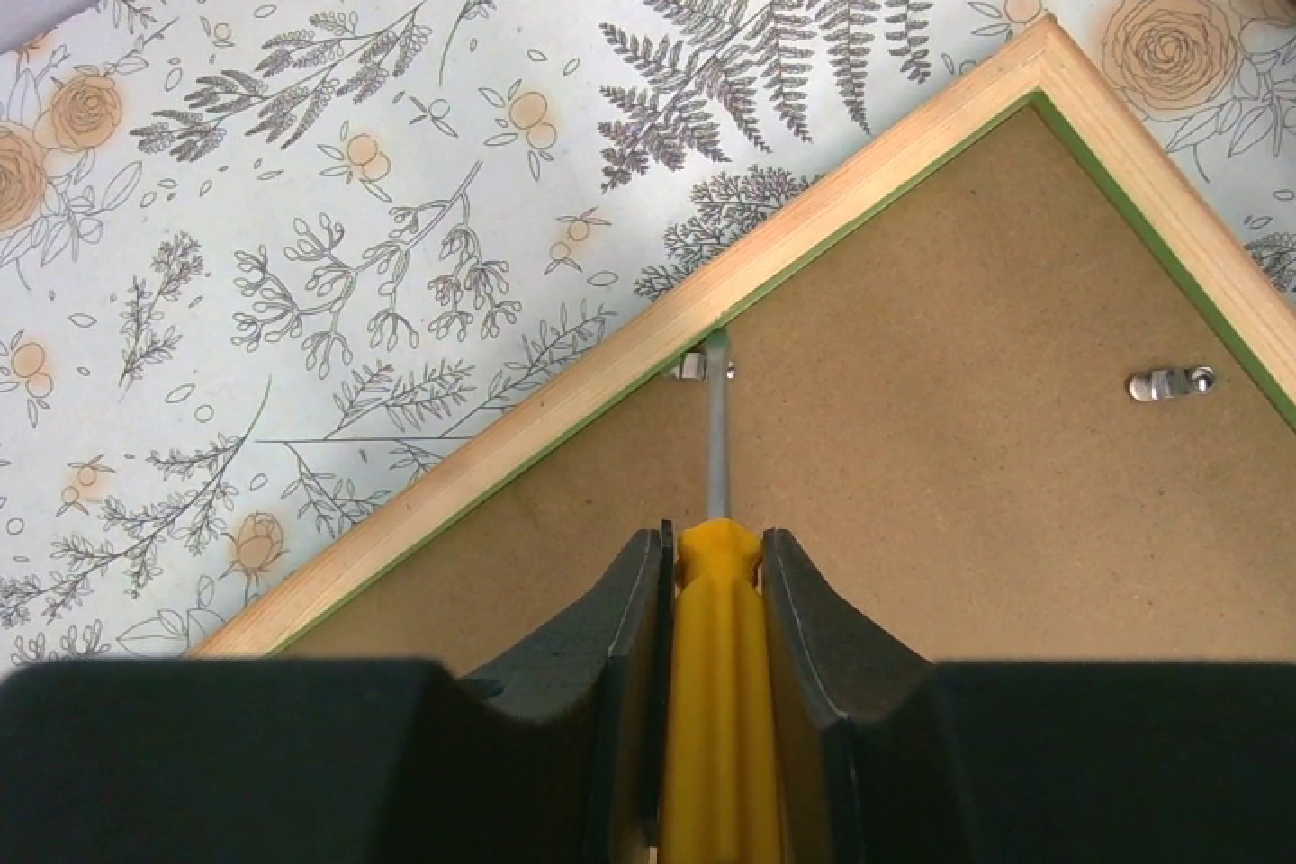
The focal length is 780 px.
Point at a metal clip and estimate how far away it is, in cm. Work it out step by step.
Pixel: (1158, 386)
Edge pixels: (1127, 387), (1213, 380)
Apparent span = √((1213 − 1127)² + (387 − 380)²) = 86 px
True span ≈ 2.4 cm
Depth = focal length × true span / apparent span = 780 × 2.4 / 86 = 21.8 cm
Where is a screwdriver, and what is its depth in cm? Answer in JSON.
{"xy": [719, 819], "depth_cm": 9.2}
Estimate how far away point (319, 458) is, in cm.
25.1
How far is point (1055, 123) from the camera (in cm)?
21.4
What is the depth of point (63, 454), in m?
0.262
